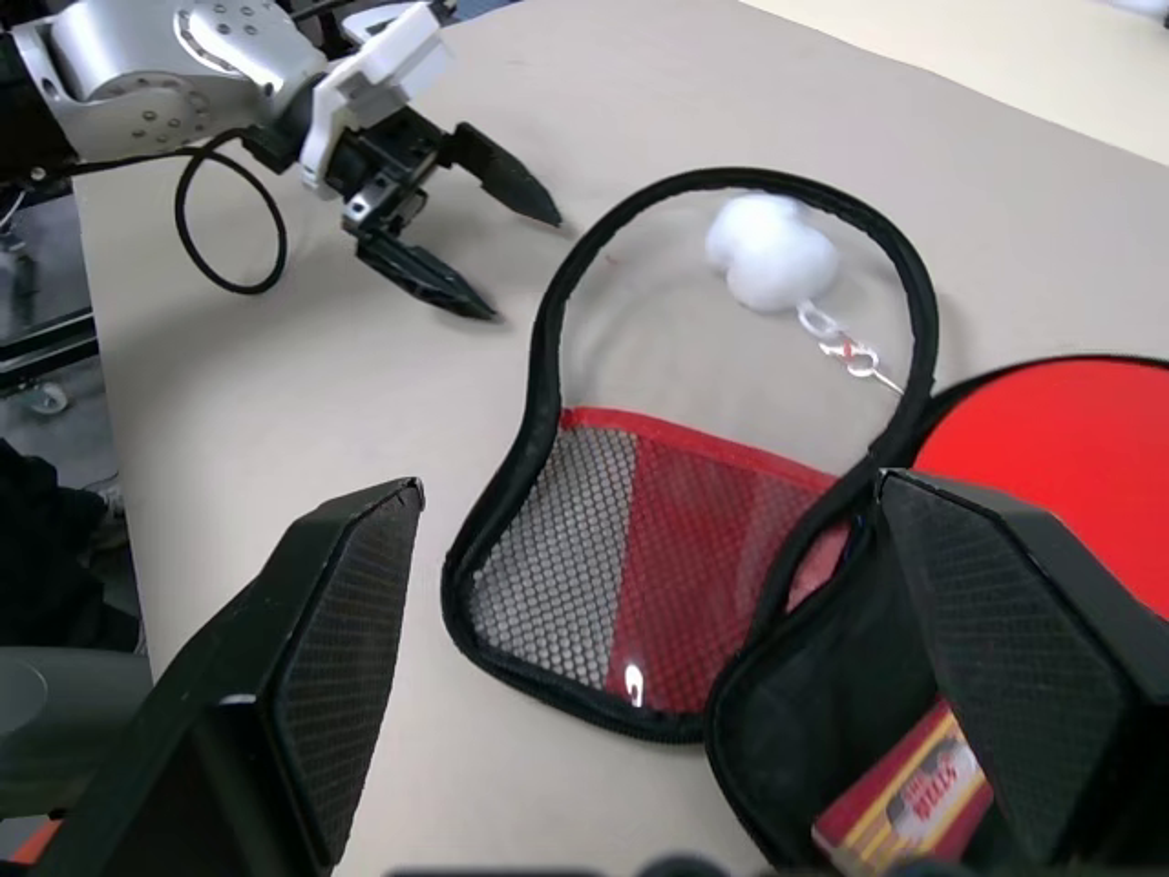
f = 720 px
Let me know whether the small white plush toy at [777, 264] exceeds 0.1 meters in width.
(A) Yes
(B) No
B
